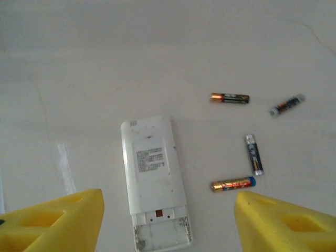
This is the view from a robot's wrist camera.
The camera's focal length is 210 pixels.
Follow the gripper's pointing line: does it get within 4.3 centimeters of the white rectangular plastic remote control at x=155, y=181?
Nope.
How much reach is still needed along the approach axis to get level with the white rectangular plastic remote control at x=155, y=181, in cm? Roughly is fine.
8 centimeters.
